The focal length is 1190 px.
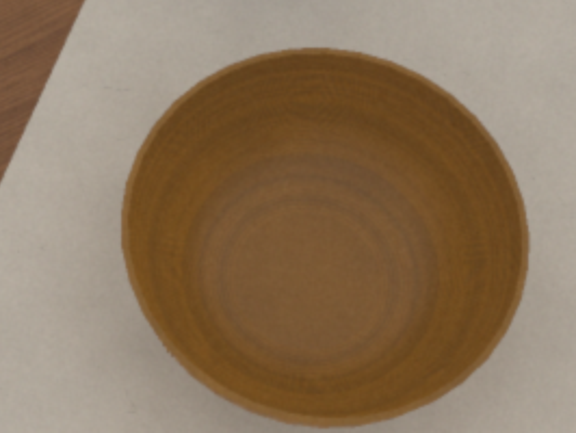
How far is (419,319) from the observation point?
21.68 inches

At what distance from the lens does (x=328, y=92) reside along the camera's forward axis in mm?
557

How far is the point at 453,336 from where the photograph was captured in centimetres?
53.0

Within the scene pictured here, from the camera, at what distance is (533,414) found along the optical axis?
0.55 metres

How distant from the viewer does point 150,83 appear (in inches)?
23.65

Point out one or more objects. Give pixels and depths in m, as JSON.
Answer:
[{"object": "bowl", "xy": [323, 237], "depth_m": 0.572}]
